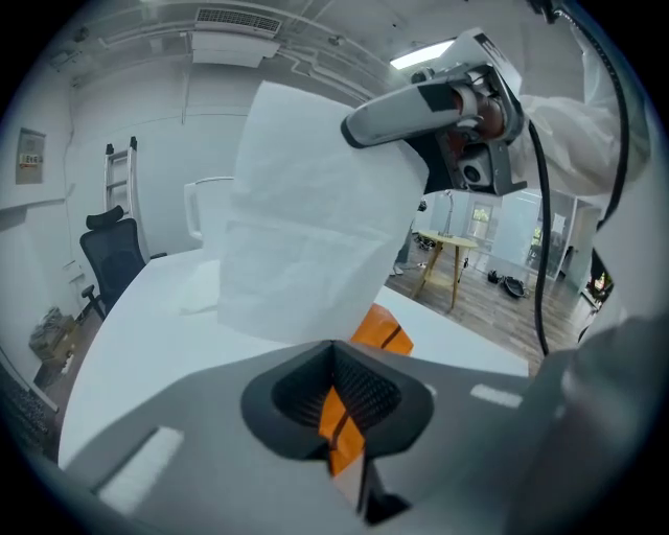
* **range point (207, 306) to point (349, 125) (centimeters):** 33
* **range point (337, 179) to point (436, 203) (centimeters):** 536
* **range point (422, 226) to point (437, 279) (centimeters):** 367
